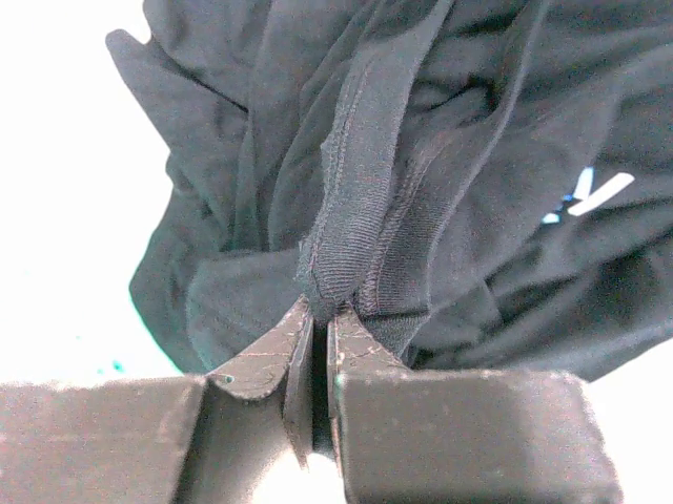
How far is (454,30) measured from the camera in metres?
0.198

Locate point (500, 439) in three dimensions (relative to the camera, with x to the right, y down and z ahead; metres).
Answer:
(0.012, 0.014, 0.031)

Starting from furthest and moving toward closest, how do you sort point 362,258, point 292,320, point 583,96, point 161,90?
point 161,90 > point 583,96 > point 362,258 > point 292,320

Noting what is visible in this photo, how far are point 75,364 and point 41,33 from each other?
0.218 meters

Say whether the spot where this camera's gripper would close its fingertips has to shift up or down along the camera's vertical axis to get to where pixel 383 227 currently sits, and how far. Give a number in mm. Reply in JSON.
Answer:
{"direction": "up", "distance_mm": 28}

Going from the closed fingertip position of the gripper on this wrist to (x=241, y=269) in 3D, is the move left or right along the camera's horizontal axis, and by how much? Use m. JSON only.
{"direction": "left", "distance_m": 0.040}

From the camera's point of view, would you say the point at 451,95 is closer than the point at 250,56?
Yes

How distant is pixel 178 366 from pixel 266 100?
0.562 ft

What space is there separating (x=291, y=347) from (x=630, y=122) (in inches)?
7.51

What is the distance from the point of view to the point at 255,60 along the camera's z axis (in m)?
0.230

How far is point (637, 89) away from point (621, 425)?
191 mm

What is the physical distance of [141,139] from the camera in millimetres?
263

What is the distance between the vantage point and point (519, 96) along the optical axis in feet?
0.623

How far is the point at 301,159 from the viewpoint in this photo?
0.714ft

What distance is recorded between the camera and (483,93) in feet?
0.645

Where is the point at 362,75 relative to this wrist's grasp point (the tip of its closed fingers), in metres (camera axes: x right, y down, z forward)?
(0.014, -0.085, 0.004)

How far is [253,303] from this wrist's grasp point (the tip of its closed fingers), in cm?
4.6

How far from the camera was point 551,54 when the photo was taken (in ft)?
0.606

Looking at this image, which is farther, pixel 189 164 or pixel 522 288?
pixel 189 164

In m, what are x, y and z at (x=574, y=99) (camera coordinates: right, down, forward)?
(0.106, -0.071, 0.183)

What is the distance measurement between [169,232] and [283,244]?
92 mm

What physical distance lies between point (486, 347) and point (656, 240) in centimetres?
9.6

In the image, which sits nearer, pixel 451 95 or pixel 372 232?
pixel 372 232

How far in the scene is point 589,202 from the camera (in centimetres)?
19.0

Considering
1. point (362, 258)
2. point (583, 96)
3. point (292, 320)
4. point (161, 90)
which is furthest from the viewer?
point (161, 90)

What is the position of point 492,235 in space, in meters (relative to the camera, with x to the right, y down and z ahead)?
(0.069, -0.010, 0.184)

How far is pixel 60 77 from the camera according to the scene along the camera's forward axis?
26.3cm
